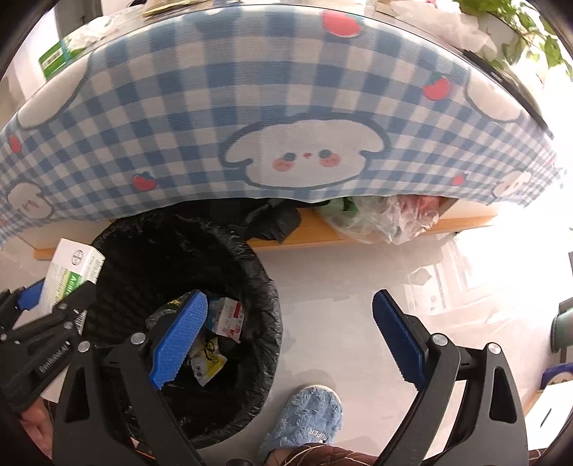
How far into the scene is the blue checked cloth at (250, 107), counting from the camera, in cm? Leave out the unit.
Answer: 11.5
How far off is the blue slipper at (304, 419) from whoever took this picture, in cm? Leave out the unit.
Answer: 30.0
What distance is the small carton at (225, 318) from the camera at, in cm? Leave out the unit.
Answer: 32.7
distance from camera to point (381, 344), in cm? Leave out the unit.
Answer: 42.9
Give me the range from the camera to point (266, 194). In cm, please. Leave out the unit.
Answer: 20.0
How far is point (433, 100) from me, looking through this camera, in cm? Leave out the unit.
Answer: 11.0
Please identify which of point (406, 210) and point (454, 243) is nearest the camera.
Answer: point (406, 210)
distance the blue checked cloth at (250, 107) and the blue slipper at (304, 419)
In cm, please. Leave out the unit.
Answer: 46.2
